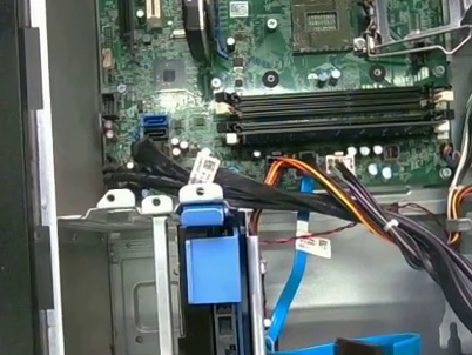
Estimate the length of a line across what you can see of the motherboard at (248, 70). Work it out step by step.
True size ≈ 24.5 cm
Opposite edges: (101, 70), (447, 70)
Size in pixels = 447 - 101 = 346 px
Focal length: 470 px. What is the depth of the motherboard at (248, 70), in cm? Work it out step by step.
Depth = focal length · true size / size in pixels = 470 · 24.5 / 346 = 33.3 cm
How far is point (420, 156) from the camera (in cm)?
32.7
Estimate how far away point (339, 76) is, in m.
0.33
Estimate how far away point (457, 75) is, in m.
0.34
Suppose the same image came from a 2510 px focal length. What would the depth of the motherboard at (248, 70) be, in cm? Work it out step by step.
Depth = focal length · true size / size in pixels = 2510 · 24.5 / 346 = 177.7 cm
